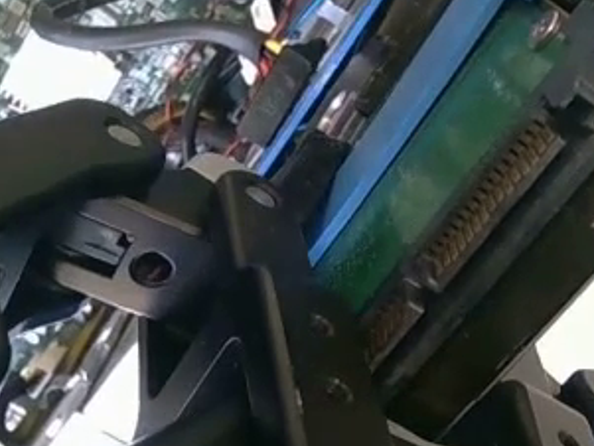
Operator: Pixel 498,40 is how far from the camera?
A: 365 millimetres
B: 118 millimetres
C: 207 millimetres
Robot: B
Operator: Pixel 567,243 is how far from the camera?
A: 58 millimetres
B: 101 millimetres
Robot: B
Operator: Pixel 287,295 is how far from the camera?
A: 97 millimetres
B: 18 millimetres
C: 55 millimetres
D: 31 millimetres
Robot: A
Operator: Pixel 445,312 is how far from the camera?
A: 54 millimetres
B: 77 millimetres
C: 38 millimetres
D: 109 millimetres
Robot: D
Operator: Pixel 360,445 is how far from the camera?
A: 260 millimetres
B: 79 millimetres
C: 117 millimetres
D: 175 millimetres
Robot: B
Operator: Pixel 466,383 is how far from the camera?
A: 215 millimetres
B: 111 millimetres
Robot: B
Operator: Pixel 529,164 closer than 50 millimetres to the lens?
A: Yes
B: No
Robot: B
